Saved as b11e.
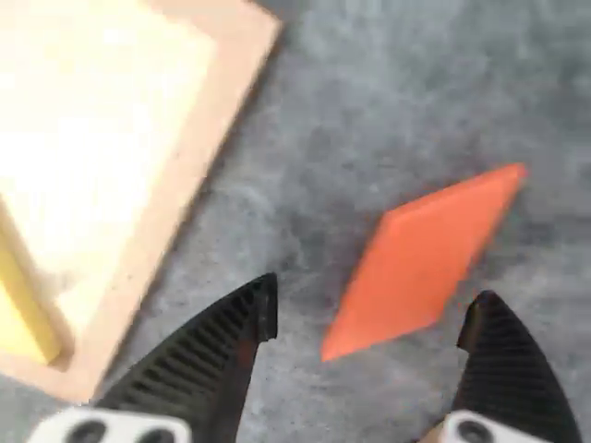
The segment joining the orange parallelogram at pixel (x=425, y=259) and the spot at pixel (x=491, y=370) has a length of 3.4 centimetres.
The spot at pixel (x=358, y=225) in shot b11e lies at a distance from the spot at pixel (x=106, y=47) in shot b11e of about 8.0 centimetres.
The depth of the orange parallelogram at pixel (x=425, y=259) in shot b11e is 11.4 centimetres.
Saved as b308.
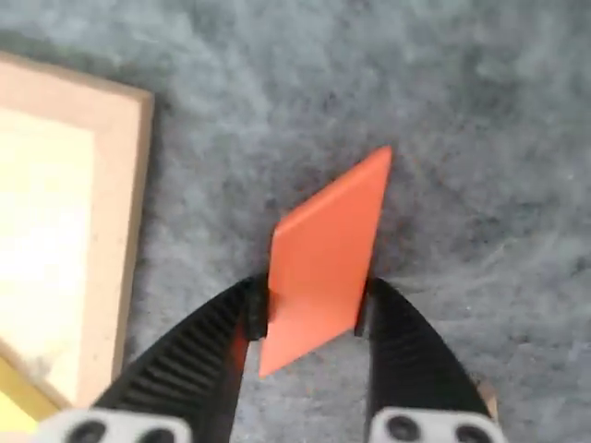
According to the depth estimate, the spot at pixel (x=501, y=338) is 13.2 centimetres from the camera.
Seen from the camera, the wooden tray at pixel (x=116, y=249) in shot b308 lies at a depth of 11.6 centimetres.
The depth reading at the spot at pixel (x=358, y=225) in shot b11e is 12.0 centimetres.
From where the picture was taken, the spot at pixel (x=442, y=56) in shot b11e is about 10.5 centimetres away.
